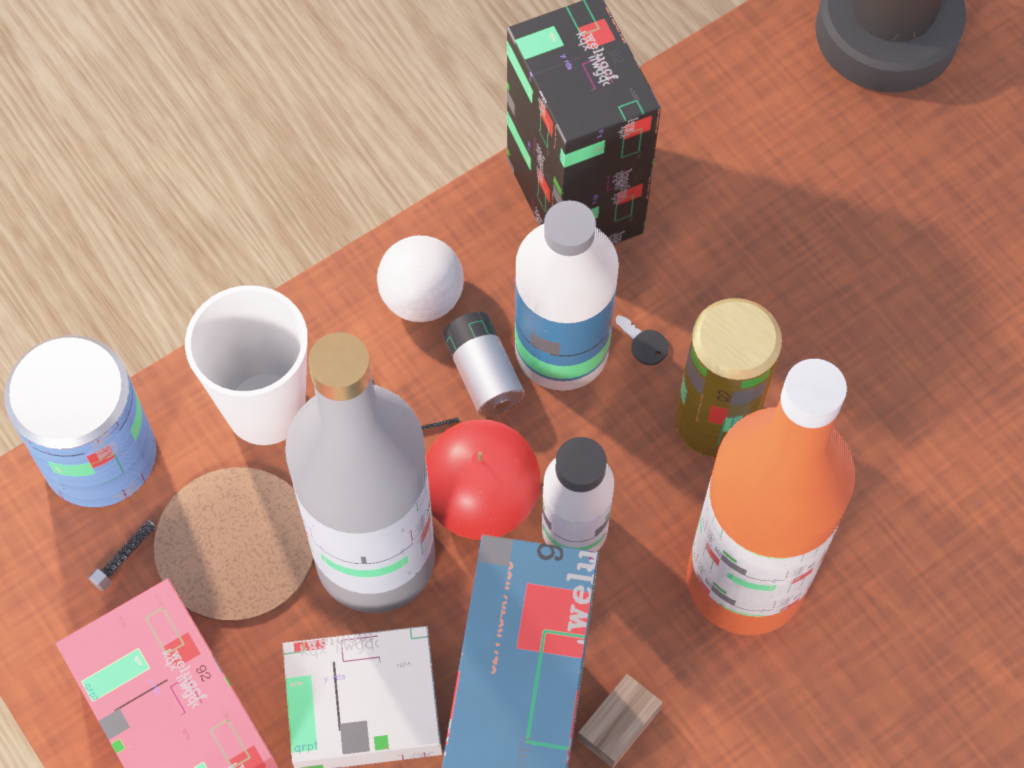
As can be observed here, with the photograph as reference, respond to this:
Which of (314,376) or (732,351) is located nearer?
(314,376)

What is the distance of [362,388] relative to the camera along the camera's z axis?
0.983 meters

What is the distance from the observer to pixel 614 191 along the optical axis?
1269mm

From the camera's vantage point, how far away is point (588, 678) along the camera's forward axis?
4.000 feet

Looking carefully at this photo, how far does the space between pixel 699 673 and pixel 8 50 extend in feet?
4.480

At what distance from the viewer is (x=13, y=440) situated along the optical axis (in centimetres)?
206.4

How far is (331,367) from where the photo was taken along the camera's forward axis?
0.973m

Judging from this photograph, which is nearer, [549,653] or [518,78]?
[549,653]

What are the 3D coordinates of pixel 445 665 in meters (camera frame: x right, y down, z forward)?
(-0.041, 0.174, 1.222)

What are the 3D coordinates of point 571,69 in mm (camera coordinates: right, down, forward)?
(36, -192, 1204)

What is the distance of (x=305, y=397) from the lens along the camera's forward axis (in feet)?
4.173

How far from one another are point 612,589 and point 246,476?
24.5cm

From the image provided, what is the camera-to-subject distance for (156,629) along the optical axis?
1165 millimetres

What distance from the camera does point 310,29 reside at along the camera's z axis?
2.269 m

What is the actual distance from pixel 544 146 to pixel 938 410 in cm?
31.2

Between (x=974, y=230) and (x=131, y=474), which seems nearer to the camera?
(x=131, y=474)

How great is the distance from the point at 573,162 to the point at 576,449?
18.3 centimetres
